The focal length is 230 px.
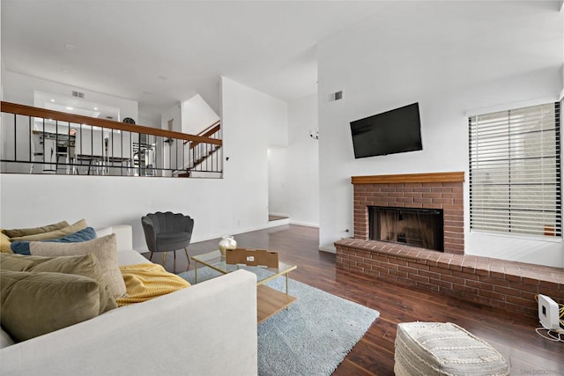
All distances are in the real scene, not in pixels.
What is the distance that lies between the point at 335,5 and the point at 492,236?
11.3ft

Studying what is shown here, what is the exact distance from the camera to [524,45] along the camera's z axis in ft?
7.58

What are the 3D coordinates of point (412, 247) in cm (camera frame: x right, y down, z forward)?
(161, 74, 287)

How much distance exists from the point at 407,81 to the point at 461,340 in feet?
9.61

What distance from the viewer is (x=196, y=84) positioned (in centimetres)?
579

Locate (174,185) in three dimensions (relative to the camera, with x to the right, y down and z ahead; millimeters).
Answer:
(-1984, -49, 4273)

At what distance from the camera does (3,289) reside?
0.80 metres

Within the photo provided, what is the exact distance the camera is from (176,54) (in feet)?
14.4

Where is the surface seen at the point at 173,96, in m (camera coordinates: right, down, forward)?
(-3.06, -2.58, 6.54)

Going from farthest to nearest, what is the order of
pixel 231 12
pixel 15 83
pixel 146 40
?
pixel 15 83 > pixel 146 40 > pixel 231 12

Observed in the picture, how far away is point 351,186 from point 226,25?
124 inches

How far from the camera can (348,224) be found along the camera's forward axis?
3.60 m

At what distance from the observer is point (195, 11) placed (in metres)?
3.32

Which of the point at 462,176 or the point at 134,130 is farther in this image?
the point at 134,130

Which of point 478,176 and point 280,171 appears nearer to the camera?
point 478,176

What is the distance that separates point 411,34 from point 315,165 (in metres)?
3.52

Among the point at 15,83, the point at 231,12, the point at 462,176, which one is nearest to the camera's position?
the point at 462,176

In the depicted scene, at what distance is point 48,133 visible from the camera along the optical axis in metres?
5.13

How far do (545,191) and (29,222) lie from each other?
230 inches

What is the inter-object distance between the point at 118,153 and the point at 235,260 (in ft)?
21.3

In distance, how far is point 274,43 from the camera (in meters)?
4.06

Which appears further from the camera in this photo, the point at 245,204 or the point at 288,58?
the point at 245,204

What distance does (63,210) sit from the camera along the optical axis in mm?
3191
